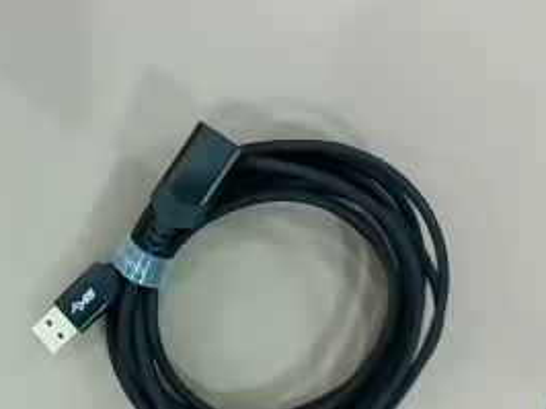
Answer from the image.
Would pixel column 423, row 220 be more than 13 cm from the camera in this shot?
[A] Yes
[B] No
Answer: A
how far away is pixel column 134, row 52 from pixel column 423, row 220
[A] 5.7 cm
[B] 12.3 cm
[C] 2.6 cm
Answer: B
what depth is pixel column 536, row 301 at
[A] 66.0 cm
[B] 6.5 cm
[C] 14.1 cm
[D] 30.5 cm
Answer: D
Distance of pixel column 134, row 52 from camera < 10 cm?
[A] Yes
[B] No
Answer: B
Tell me how far into the scene pixel column 278, row 114 sits, measured from the camera.
[A] 26.8 cm
[B] 43.8 cm
[C] 16.4 cm
Answer: A
Give me the depth of pixel column 253, row 381.
[A] 27.7 cm
[B] 55.0 cm
[C] 13.9 cm
[D] 7.0 cm
Answer: A
What's the spatial distance between pixel column 536, row 301 and pixel column 417, row 130?
[A] 9.2 cm
[B] 18.4 cm
[C] 4.6 cm
[D] 2.3 cm
Answer: A
